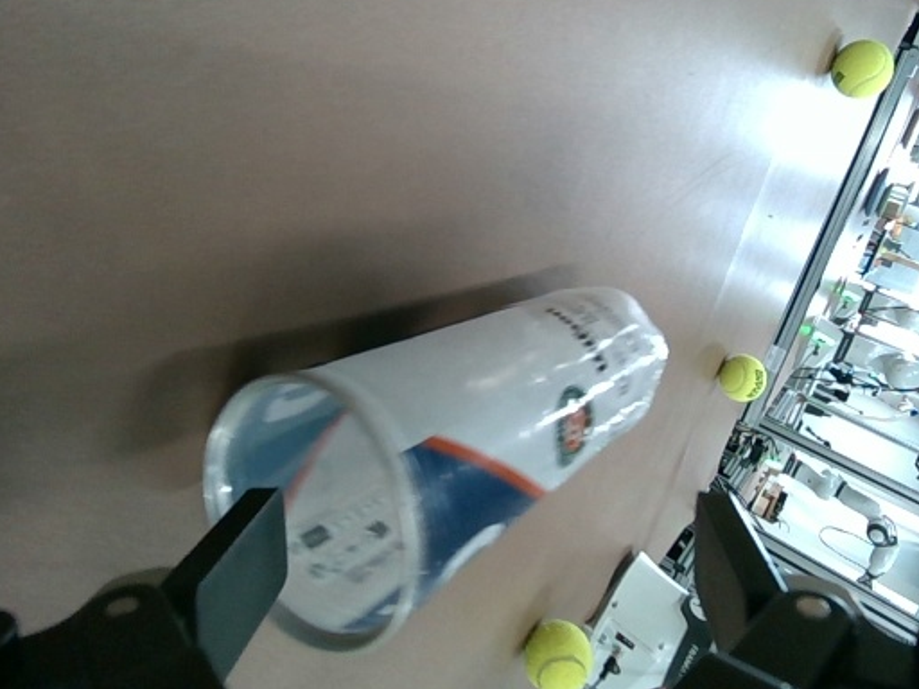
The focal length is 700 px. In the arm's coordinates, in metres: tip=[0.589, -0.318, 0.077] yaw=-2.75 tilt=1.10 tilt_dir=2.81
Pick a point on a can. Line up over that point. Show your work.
Can: pixel (406, 449)
Where the gripper would land: (365, 450)
Error right in the image ≈ 0.006 m
Error up in the image ≈ 0.000 m
Image right, in the arm's axes = (cos(yaw), sin(yaw)) = (cos(-2.75), sin(-2.75)) = (-0.924, -0.382)
Image up, in the arm's axes = (-sin(yaw), cos(yaw)) = (0.382, -0.924)
Move = error right * image right + error up * image up = 0.006 * (-0.924, -0.382) + 0.000 * (0.382, -0.924) = (-0.006, -0.002) m
Target = tip + move = (0.589, -0.318) + (-0.006, -0.002) = (0.583, -0.320) m
Length of the move = sqrt((-0.006)^2 + (-0.002)^2) = 0.006 m
Already lined up (within 0.02 m)? 0.006 < 0.02, so yes
